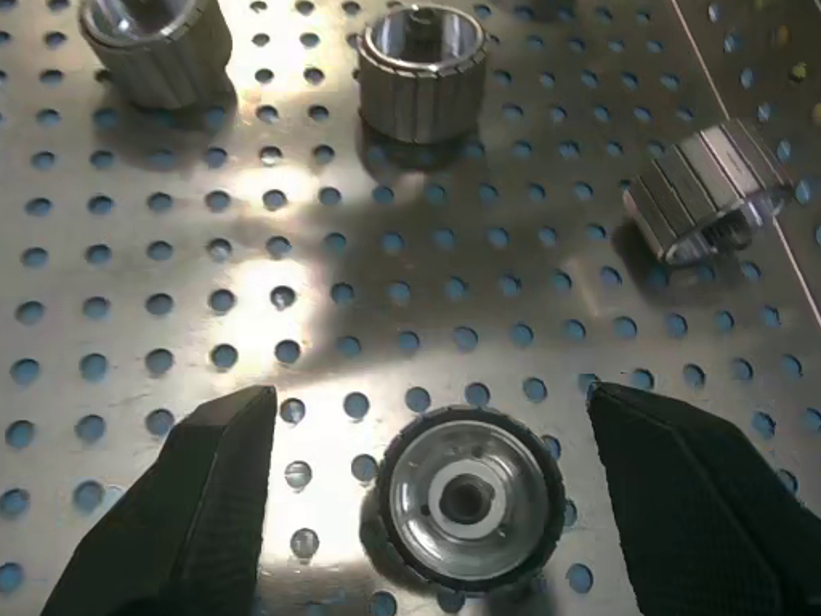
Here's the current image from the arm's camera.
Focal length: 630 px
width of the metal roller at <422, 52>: 3.4 centimetres
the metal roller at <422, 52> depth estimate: 16.7 centimetres
